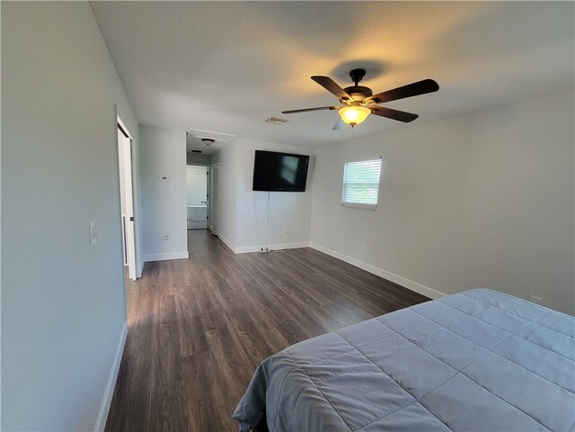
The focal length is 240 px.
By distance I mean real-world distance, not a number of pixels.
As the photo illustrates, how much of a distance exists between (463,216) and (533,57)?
1776mm

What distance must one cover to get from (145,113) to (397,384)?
13.0ft

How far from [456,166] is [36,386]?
391cm

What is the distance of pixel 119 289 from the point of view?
2.05 metres

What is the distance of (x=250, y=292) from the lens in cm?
331

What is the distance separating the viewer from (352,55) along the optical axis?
1.74 m

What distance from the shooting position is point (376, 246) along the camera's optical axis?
4.13 m

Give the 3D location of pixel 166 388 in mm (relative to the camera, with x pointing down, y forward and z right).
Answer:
(1231, 1717, -864)

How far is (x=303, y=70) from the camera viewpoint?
1.97 metres

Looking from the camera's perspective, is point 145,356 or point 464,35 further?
point 145,356

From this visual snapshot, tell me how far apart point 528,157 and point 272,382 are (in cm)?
318

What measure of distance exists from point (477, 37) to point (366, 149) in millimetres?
2856

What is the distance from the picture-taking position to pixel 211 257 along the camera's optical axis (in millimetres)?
4785

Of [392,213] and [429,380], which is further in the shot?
[392,213]

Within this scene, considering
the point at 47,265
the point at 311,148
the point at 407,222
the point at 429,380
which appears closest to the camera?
the point at 47,265

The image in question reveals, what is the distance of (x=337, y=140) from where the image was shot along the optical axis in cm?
474

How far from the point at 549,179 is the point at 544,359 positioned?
204 cm

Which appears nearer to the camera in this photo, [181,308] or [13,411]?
[13,411]

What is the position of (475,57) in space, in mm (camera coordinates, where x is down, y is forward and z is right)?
(-1124, 1701, 1334)

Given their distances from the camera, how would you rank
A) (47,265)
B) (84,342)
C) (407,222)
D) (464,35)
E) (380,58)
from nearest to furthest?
(47,265), (84,342), (464,35), (380,58), (407,222)

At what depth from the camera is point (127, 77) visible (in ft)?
7.25

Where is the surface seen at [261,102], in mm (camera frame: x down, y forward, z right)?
(-1280, 2703, -288)

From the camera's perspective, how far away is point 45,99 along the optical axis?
2.78 ft
